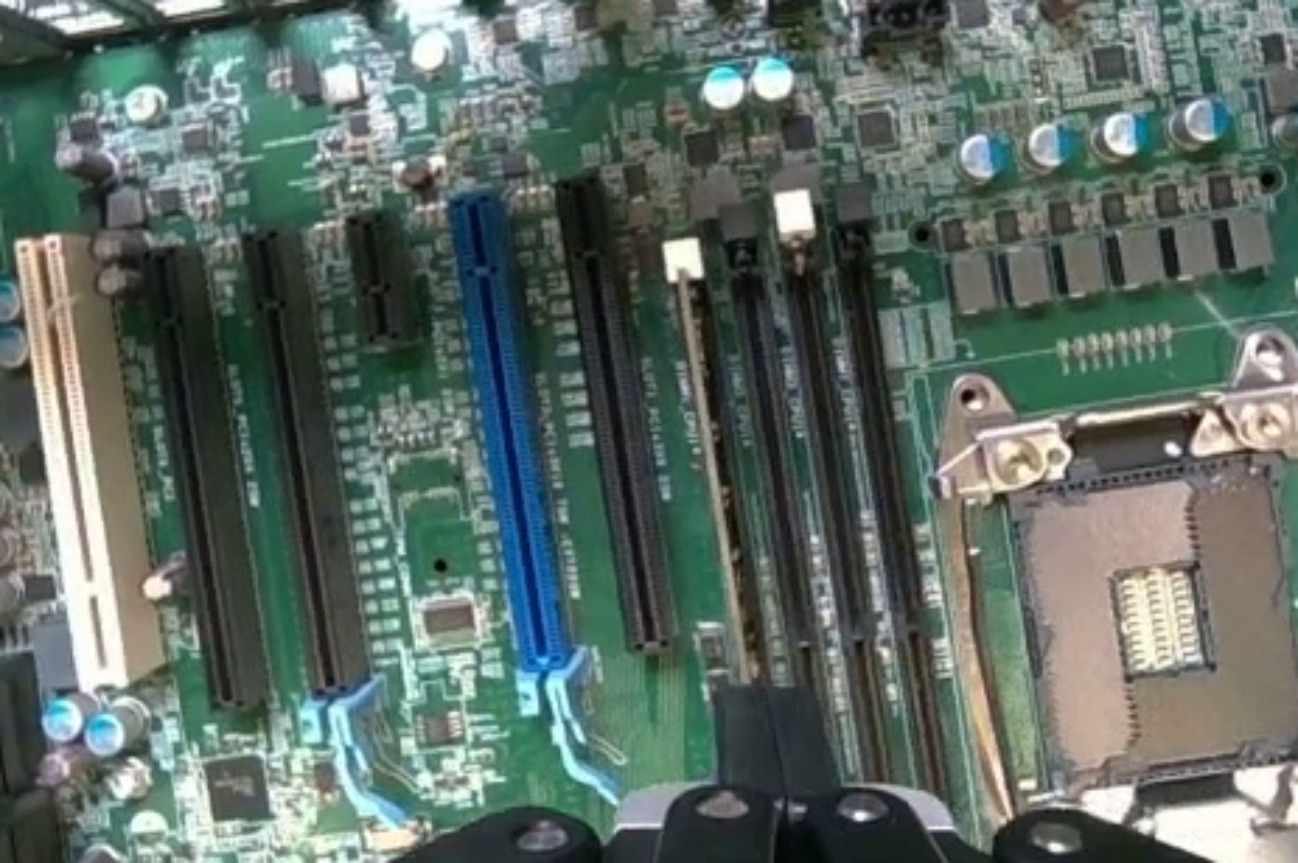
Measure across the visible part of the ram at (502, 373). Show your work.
Real size ≈ 9.2 cm
Edges: (475, 193), (548, 678)
Apparent size = √((548 − 475)² + (678 − 193)²) = 490 px
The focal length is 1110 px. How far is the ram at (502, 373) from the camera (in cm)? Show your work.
Distance from the camera = focal length × real size / apparent size = 1110 × 9.2 / 490 = 20.8 cm
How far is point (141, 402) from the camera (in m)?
0.220
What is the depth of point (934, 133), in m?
0.213
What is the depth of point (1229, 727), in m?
0.207
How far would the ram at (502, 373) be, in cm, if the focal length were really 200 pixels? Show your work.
Distance from the camera = focal length × real size / apparent size = 200 × 9.2 / 490 = 3.8 cm
